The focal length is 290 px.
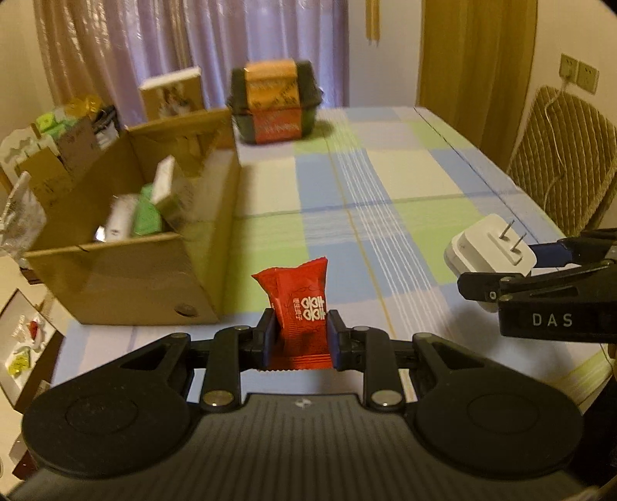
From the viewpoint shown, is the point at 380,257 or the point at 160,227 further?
the point at 380,257

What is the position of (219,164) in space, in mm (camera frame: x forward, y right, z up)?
(351, -107, 105)

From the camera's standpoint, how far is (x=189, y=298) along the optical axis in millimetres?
258

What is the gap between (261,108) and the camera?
0.530 metres

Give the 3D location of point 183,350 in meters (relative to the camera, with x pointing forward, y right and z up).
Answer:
(0.087, -0.040, -0.035)

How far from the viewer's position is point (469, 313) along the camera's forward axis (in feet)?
0.927

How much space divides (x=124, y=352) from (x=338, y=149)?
52.5 centimetres

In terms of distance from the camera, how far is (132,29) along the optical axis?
1001 mm

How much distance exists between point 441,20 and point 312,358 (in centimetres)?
92.8

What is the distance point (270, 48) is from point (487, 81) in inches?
44.04

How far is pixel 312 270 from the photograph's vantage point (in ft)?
0.515

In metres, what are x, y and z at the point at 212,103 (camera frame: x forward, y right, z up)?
(1.456, -0.521, 0.822)

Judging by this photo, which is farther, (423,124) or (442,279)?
(423,124)

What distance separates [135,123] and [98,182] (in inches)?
55.27

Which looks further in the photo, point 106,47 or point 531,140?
point 106,47

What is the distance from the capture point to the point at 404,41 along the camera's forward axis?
719 mm

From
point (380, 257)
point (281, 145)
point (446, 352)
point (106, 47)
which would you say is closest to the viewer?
point (446, 352)

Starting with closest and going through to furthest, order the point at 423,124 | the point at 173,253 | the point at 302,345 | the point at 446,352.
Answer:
the point at 446,352 < the point at 302,345 < the point at 173,253 < the point at 423,124

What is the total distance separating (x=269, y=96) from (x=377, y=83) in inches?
29.78

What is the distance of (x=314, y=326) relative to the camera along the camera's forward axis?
144 mm

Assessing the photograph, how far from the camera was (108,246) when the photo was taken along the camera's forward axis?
8.05 inches

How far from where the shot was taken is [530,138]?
0.722 metres

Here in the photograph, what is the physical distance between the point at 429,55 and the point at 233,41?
1.078m
